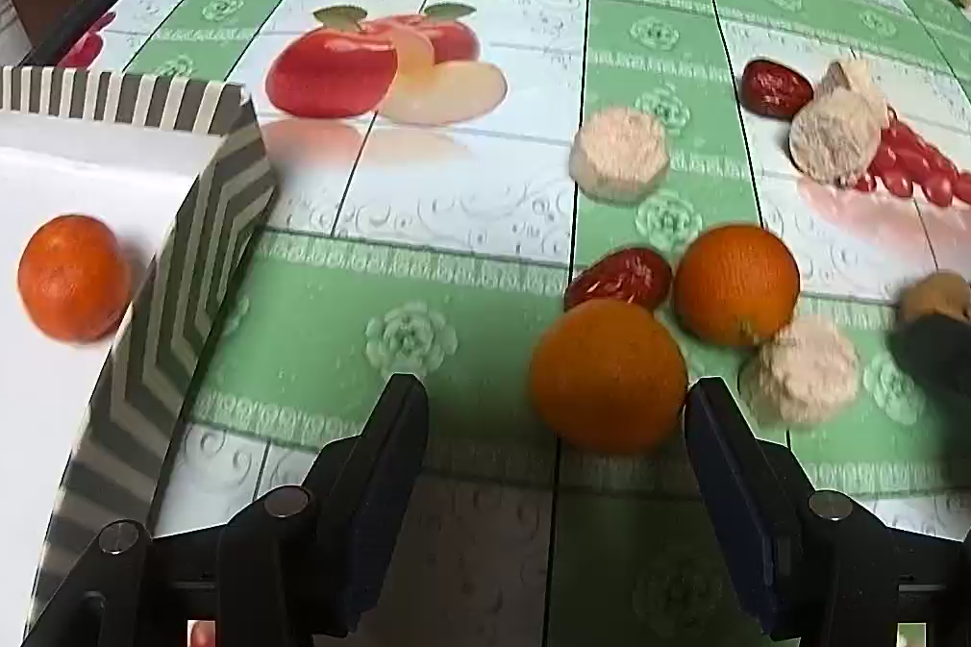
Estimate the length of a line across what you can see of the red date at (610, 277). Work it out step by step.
Physical span ~ 2.4 cm
Edge pixels: (575, 277), (671, 279)
Span in pixels = sqrt((671 - 575)**2 + (279 - 277)**2) = 96 px
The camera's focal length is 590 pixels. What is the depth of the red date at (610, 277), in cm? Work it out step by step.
Distance from the camera = focal length * physical span / span in pixels = 590 * 2.4 / 96 = 14.8 cm
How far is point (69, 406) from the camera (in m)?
0.110
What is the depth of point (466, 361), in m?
0.142
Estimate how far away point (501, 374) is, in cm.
14.1
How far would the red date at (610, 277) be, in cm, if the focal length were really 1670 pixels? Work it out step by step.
Distance from the camera = focal length * physical span / span in pixels = 1670 * 2.4 / 96 = 41.8 cm
